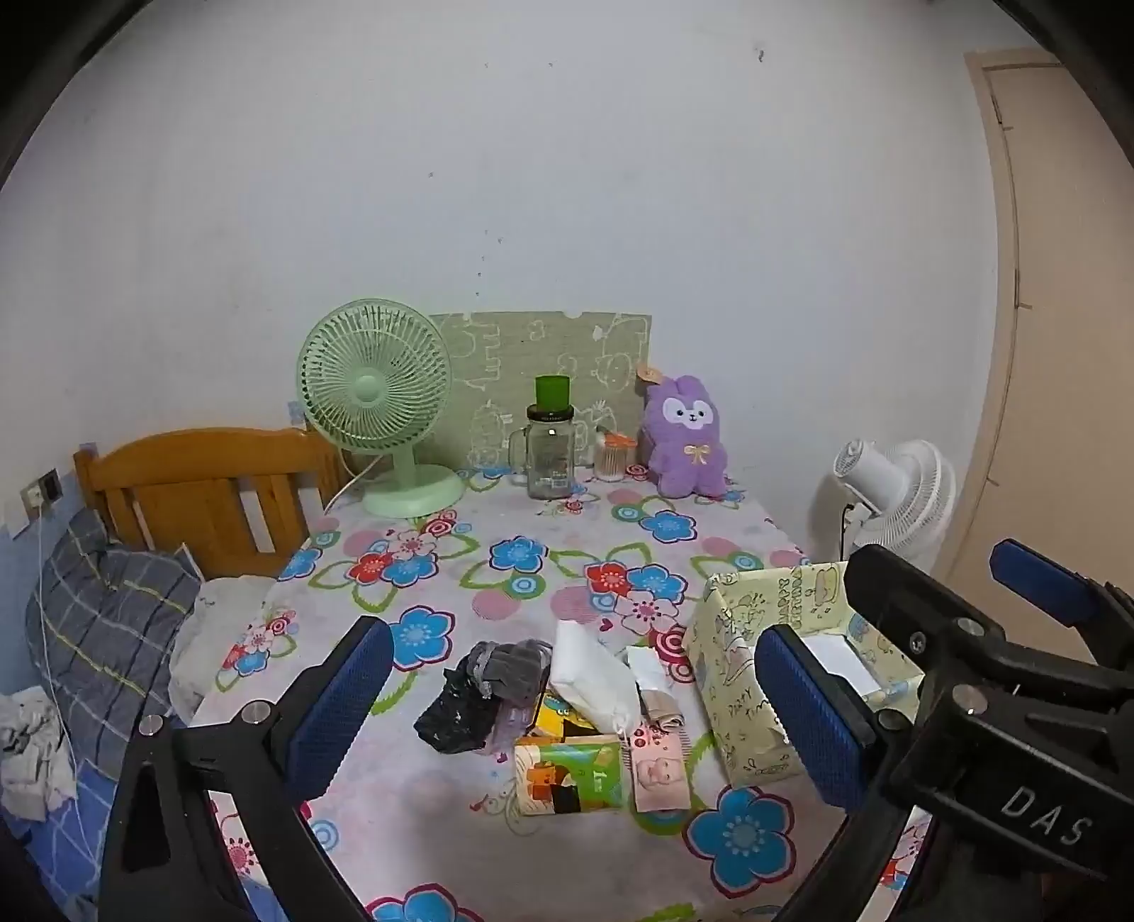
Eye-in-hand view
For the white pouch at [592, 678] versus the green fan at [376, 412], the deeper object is the green fan.
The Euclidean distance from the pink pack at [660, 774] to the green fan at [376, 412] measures 504 mm.
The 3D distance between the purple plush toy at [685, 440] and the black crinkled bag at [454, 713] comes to 541 mm.
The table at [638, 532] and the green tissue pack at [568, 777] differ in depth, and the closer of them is the green tissue pack.
